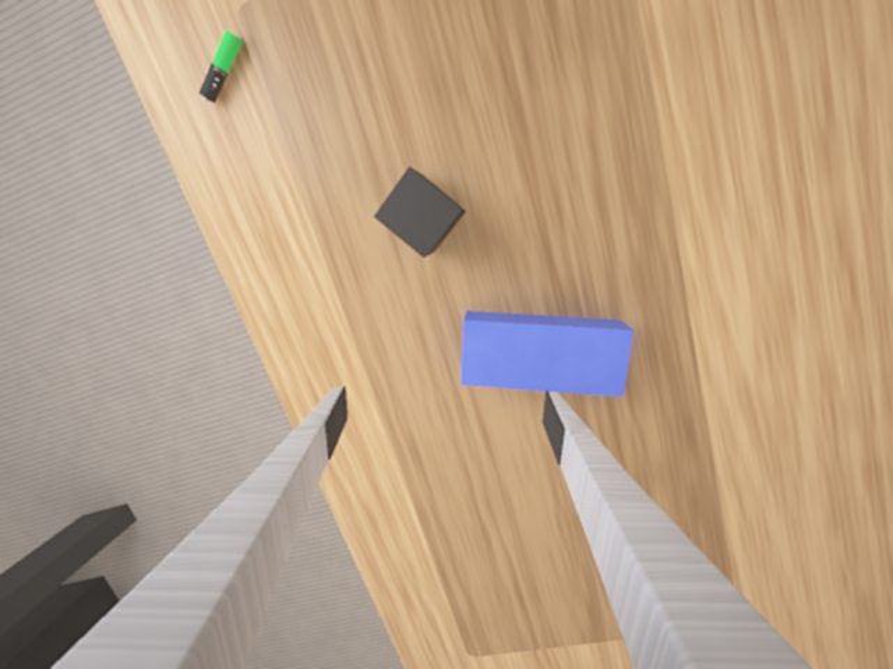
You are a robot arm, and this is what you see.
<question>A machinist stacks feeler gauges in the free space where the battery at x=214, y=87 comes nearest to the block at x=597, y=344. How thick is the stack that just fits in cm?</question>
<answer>22.1 centimetres</answer>
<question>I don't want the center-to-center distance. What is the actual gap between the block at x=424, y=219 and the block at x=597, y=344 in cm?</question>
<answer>4.8 centimetres</answer>
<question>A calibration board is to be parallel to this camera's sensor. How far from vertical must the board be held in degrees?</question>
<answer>73 deg</answer>
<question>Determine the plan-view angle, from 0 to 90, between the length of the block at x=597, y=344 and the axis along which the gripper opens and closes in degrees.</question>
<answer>1 deg</answer>
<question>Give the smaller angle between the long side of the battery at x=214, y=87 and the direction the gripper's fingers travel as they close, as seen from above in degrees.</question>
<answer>56 deg</answer>
